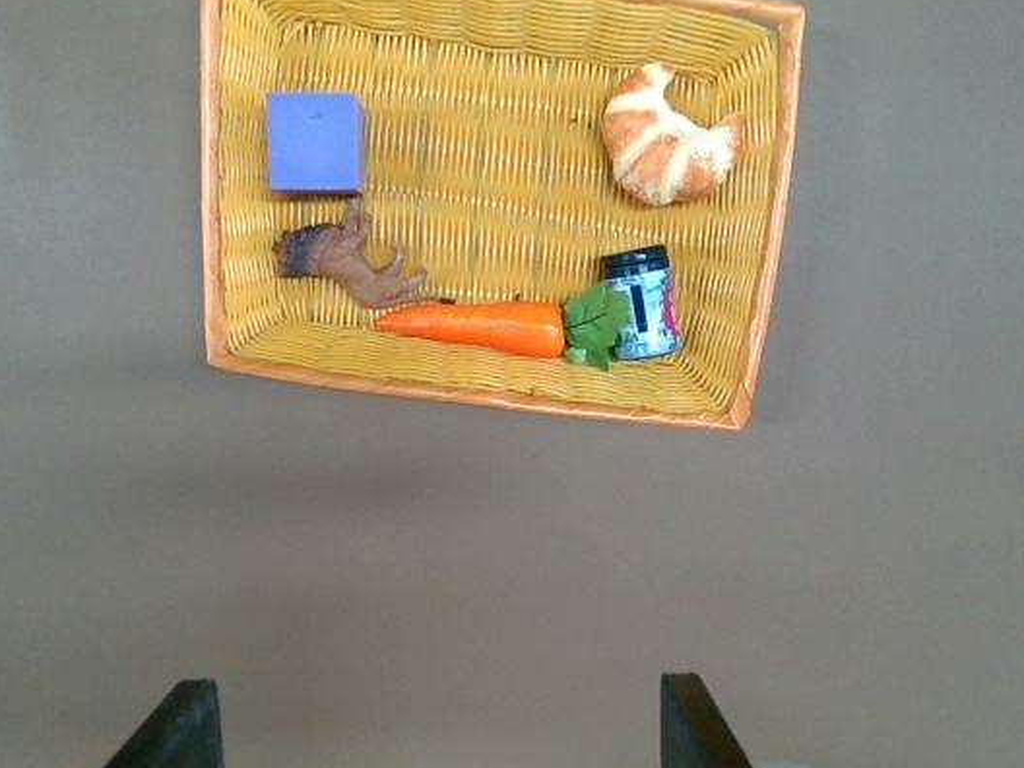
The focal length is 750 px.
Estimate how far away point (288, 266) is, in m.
0.556
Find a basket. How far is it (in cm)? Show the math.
Location: (481, 66)
Edges: (203, 152), (783, 217)
Size in the image = sqrt((783 - 203)^2 + (217 - 152)^2) = 584 px
Actual size: about 39.3 cm
Distance = focal length * actual size / size in the image = 750 * 39.3 / 584 = 50.5 cm
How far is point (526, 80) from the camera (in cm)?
55.0
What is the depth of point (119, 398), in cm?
59.8
